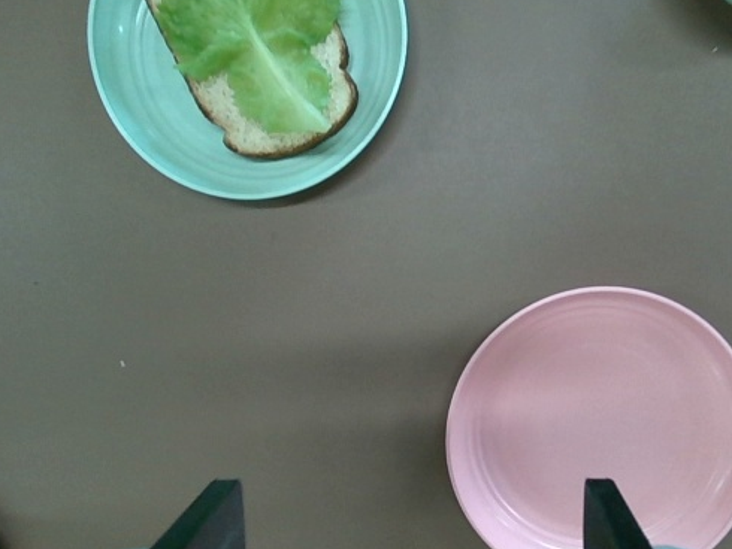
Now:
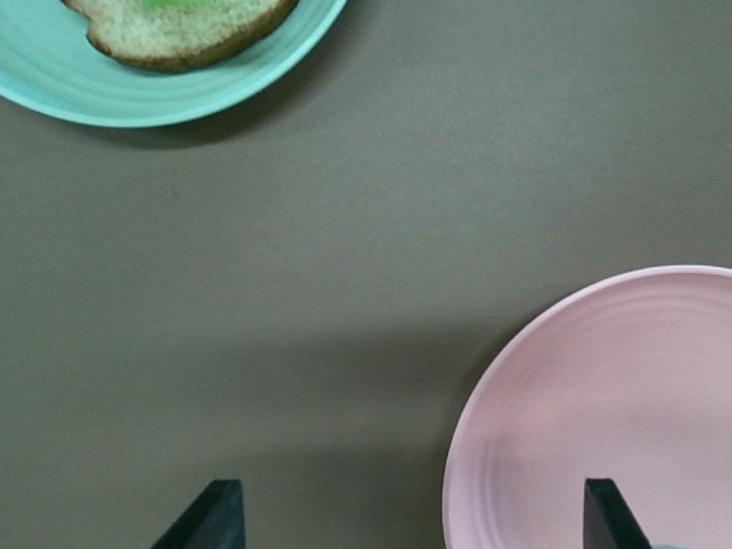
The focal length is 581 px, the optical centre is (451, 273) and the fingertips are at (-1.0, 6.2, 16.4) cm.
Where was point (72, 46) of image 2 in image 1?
[212, 145]
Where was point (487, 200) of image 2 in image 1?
[477, 241]
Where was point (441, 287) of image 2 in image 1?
[444, 300]
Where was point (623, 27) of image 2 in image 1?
[570, 124]
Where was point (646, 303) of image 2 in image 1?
[582, 310]
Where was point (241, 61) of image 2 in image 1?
[317, 152]
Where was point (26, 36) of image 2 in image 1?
[184, 139]
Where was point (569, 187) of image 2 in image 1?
[533, 231]
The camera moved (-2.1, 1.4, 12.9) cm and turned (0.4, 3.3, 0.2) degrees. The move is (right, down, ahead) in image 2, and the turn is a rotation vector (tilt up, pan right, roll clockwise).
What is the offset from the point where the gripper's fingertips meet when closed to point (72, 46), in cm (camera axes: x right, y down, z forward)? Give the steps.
In image 1: (212, 145)
Lens distortion: small
Without the rotation = (212, 145) rotated by (-0.4, -3.3, -0.2) degrees = (172, 147)
Disparity in y = 147 − 46 = 101 px
Pixels from centre = 147 − 273 = -126 px
Depth = (focal length × move down − pixels from centre × move ahead) / disparity = (581 × 1.4 − (-126) × 12.9) / 101 = (813.4 − (-1625.4)) / 101 = 2438.8 / 101 = 24.1 cm
Right of the camera ≈ -15.9 cm
Down from the camera ≈ -9.6 cm
From the fingertips = (right, down, depth) − fingertips = (-15.9, -9.6, 24.1) − (-1.0, 6.2, 16.4) = (-14.9, -15.8, 7.7) cm
Would closing now pinch that exact spot? no
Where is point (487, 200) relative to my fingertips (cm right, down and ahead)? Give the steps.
In image 1: (477, 241)
Lens distortion: small
Without the rotation = (477, 241) rotated by (-0.4, -3.3, -0.2) degrees = (443, 245)
Disparity in y = 245 − 200 = 45 px
Pixels from centre = 245 − 273 = -28 px
Depth = (focal length × move down − pixels from centre × move ahead) / disparity = (581 × 1.4 − (-28) × 12.9) / 45 = (813.4 − (-361.2)) / 45 = 1174.6 / 45 = 26.1 cm
Right of the camera = (x − centre x) × depth / focal length = (487 − 451) × 26.1 / 581 = 1.6 cm
Down from the camera = (y − centre y) × depth / focal length = (200 − 273) × 26.1 / 581 = -3.3 cm
From the fingertips = (right, down, depth) − fingertips = (1.6, -3.3, 26.1) − (-1.0, 6.2, 16.4) = (2.6, -9.5, 9.7) cm
Would closing now pinch that exact spot? no
